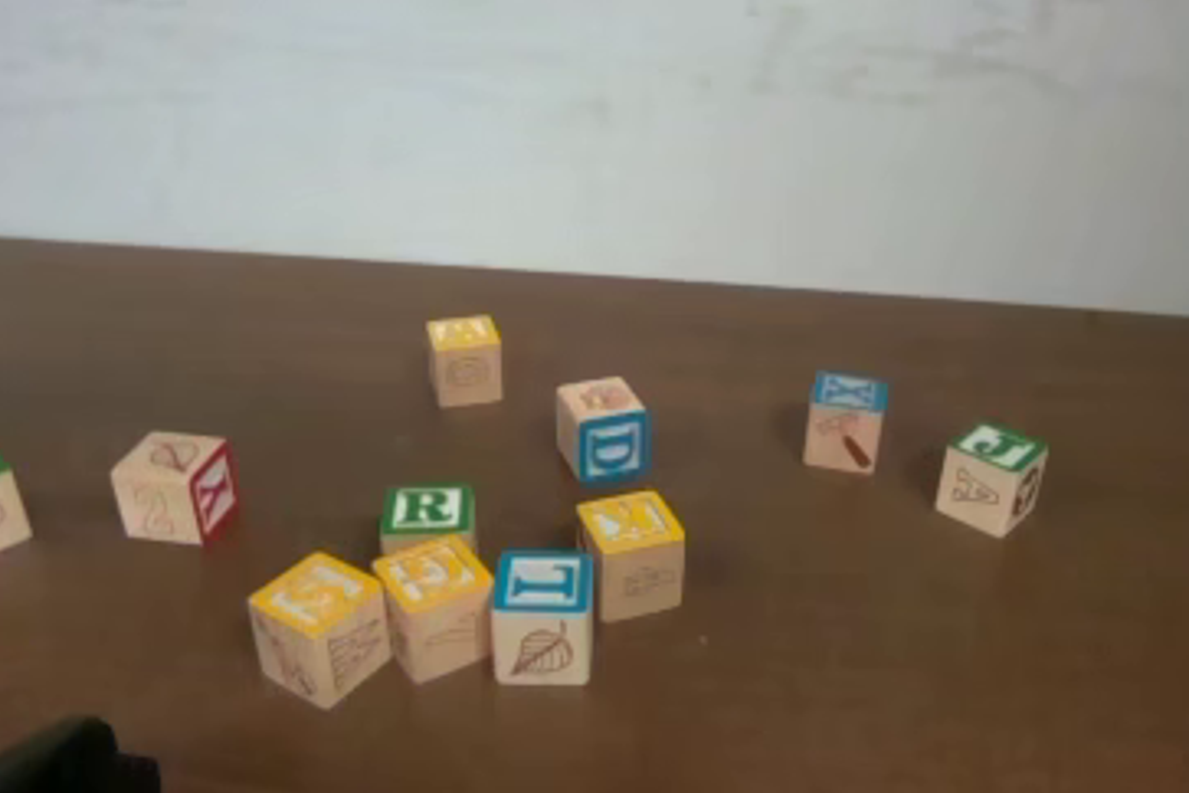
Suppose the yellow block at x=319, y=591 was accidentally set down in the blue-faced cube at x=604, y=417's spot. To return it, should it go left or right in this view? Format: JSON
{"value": "left"}
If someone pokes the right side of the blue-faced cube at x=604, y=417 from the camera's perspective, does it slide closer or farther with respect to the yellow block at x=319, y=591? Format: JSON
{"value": "closer"}
